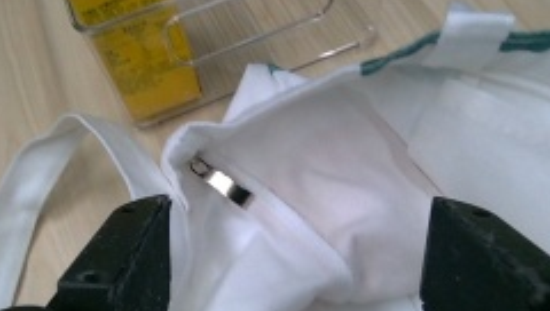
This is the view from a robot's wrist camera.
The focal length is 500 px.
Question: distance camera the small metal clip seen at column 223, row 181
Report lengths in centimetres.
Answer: about 22.5 cm

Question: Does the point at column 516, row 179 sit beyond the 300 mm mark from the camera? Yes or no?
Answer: no

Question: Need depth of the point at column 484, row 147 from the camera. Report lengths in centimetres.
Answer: about 21.2 cm

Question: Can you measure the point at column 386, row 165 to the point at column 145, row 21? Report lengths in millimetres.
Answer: about 128 mm

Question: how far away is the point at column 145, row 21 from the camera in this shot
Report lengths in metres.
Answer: about 0.221 m

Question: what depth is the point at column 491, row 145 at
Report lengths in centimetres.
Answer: about 21.1 cm

